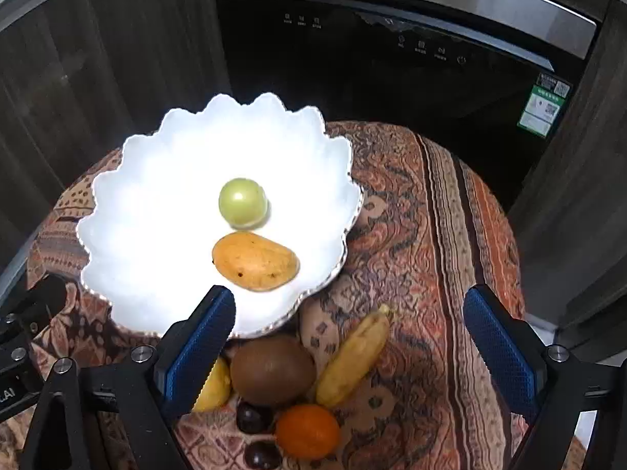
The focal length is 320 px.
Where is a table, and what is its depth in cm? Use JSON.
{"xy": [447, 257], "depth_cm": 29.9}
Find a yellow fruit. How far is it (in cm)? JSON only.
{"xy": [214, 390], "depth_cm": 18.2}
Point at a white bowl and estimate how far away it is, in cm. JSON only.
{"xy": [140, 257], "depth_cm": 27.0}
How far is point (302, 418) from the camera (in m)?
0.176
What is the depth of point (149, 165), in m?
0.314
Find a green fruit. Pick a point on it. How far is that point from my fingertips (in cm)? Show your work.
Where the fingertips would meet: pixel (350, 286), depth: about 12.9 cm
Green fruit: pixel (243, 203), depth: about 27.8 cm
Forward = object depth - fingertip depth = 27.8 - 12.9 = 14.9 cm
Right of the fingertips: about -9.7 cm
Down from the fingertips: about -3.2 cm
Straight-line distance = sqrt(forward^2 + right^2 + down^2) = sqrt(14.9^2 + (-9.7)^2 + (-3.2)^2) = 18.1 cm
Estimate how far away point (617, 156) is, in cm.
30.9
